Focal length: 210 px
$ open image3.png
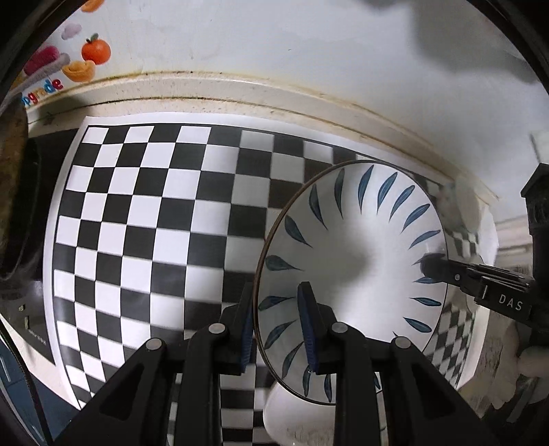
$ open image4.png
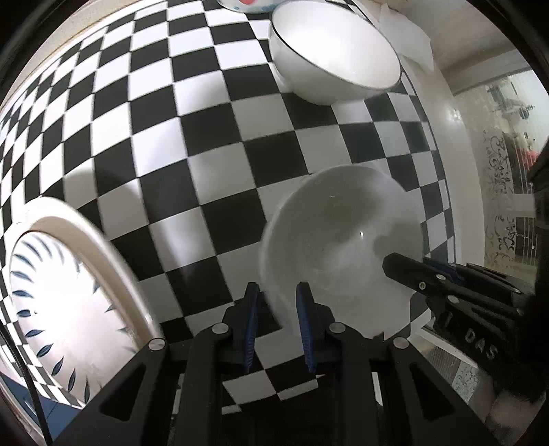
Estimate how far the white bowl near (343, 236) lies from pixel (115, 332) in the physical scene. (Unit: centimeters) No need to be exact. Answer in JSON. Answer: {"value_cm": 19}
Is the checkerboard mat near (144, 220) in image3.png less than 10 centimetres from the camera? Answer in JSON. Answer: {"value": false}
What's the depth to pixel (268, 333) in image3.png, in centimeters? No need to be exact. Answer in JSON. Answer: {"value_cm": 13}
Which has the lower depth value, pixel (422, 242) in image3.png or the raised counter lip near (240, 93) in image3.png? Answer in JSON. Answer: {"value": "pixel (422, 242) in image3.png"}
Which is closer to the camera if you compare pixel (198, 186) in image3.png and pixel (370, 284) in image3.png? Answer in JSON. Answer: {"value": "pixel (370, 284) in image3.png"}
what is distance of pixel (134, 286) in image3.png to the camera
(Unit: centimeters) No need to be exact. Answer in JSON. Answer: {"value_cm": 19}
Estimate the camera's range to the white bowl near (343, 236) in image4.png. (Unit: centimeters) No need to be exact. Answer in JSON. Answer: {"value_cm": 16}
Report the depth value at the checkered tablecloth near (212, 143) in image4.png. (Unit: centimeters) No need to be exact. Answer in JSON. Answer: {"value_cm": 14}
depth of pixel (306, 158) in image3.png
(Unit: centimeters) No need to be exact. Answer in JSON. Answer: {"value_cm": 27}
